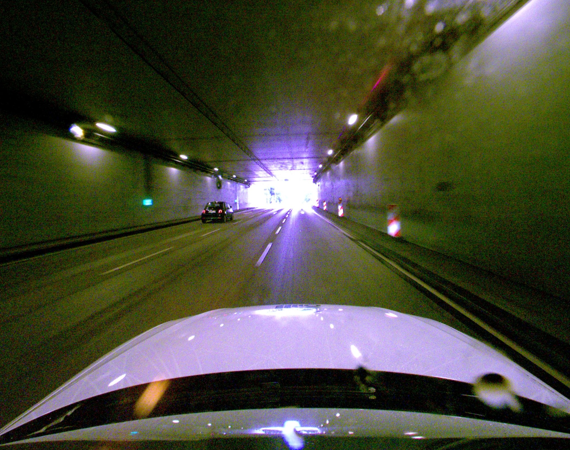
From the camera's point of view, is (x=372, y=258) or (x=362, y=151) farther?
(x=362, y=151)

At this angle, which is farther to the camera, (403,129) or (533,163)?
(403,129)

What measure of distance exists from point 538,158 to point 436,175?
2928 millimetres

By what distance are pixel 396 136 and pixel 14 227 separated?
500 inches

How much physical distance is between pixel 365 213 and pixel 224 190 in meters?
24.7

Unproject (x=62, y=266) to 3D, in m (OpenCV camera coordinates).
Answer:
(-5.61, 1.00, 7.41)

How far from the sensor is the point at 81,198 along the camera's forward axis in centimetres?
1203

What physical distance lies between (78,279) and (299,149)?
1711 centimetres

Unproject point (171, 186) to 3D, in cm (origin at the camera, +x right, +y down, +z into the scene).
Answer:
(-820, -281, 2039)

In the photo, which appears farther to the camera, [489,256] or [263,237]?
[263,237]

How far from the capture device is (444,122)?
610cm

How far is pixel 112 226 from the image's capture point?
14069 millimetres

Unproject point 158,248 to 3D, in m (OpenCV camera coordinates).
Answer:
(-4.19, 0.74, 9.57)

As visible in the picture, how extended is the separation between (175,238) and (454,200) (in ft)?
33.4

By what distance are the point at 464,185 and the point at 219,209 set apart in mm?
15609

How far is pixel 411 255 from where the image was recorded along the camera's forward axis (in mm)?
6369

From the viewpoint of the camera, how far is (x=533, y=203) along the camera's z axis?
13.1 feet

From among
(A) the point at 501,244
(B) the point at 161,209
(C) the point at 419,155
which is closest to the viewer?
(A) the point at 501,244

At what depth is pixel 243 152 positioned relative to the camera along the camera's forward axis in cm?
2068

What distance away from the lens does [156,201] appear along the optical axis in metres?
18.3

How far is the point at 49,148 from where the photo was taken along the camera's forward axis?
10.4 meters

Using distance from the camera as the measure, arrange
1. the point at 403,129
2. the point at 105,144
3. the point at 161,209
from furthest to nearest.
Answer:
1. the point at 161,209
2. the point at 105,144
3. the point at 403,129

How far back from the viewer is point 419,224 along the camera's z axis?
7912 mm
